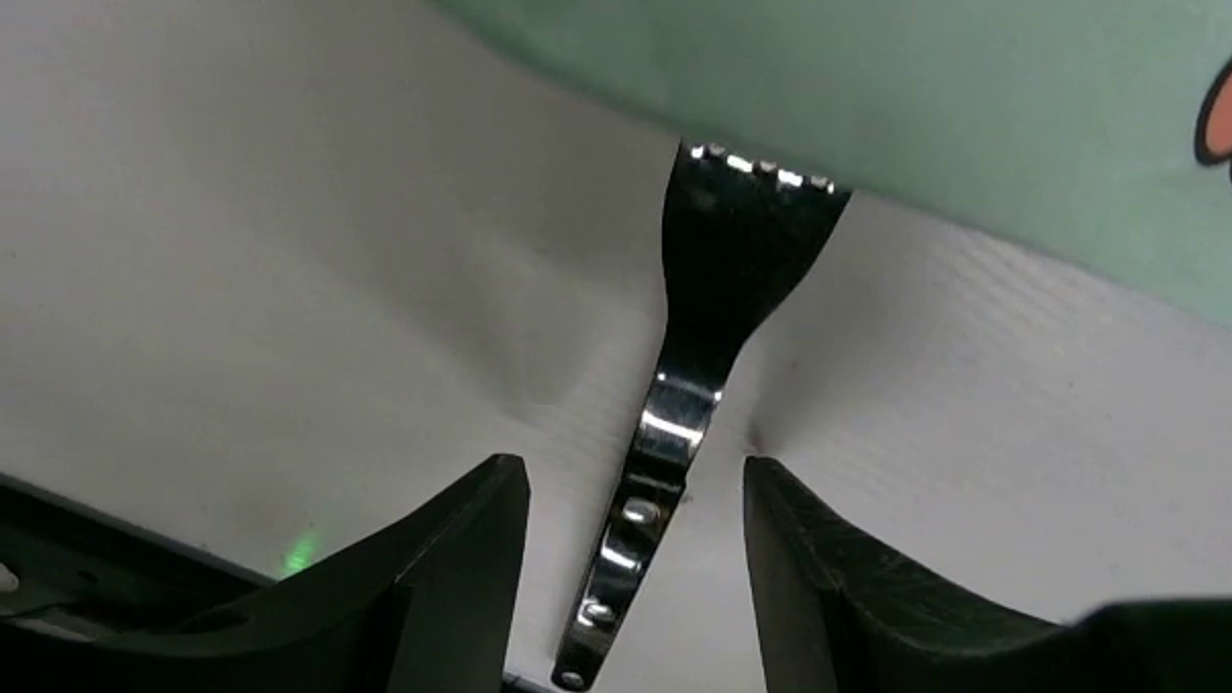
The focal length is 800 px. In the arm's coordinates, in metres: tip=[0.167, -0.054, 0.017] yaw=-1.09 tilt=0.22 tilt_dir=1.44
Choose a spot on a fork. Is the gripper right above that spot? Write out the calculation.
Fork: pixel (695, 354)
Spot straight below the gripper: (634, 449)
Offset right in the picture ≈ 0.011 m
Offset up in the picture ≈ 0.026 m
Picture right, in the arm's axes = (cos(yaw), sin(yaw)) = (cos(-1.09), sin(-1.09)) = (0.462, -0.887)
Picture up, in the arm's axes = (-sin(yaw), cos(yaw)) = (0.887, 0.462)
Move = offset right × picture right + offset up × picture up = 0.011 × (0.462, -0.887) + 0.026 × (0.887, 0.462) = (0.028, 0.002) m
Target = tip + move = (0.167, -0.054) + (0.028, 0.002) = (0.195, -0.052) m
Length of the move = √(0.028² + 0.002²) = 0.028 m
Lined up (within 0.02 m)? 0.028 ≥ 0.02, so no
